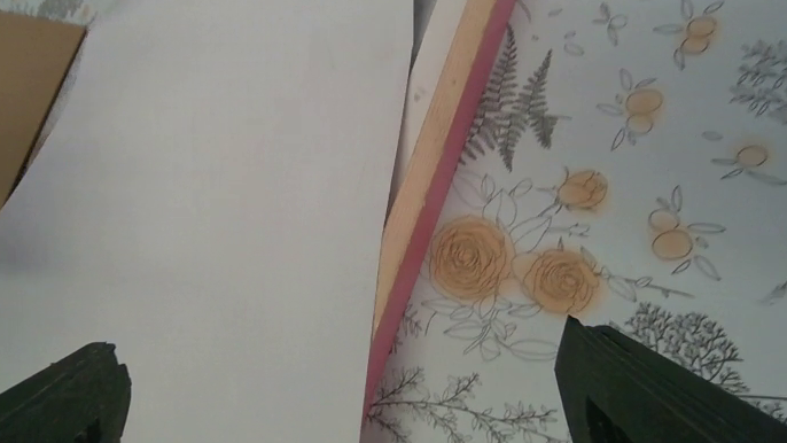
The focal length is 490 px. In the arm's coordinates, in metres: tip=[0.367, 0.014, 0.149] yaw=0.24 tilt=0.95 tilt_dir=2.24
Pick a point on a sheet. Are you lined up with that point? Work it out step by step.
Sheet: pixel (178, 243)
Where the gripper would land if it went straight down: (513, 382)
Error right in the picture ≈ -0.206 m
Error up in the picture ≈ 0.089 m
Picture right, in the arm's axes = (cos(yaw), sin(yaw)) = (cos(0.24), sin(0.24)) = (0.971, 0.238)
Picture up, in the arm's axes = (-sin(yaw), cos(yaw)) = (-0.238, 0.971)
Move = error right * picture right + error up * picture up = -0.206 * (0.971, 0.238) + 0.089 * (-0.238, 0.971) = (-0.221, 0.037) m
New position = tip + move = (0.367, 0.014) + (-0.221, 0.037) = (0.146, 0.051) m
Length of the move = sqrt((-0.221)^2 + 0.037^2) = 0.224 m
Lined up (within 0.02 m)? 0.224 >= 0.02, so no
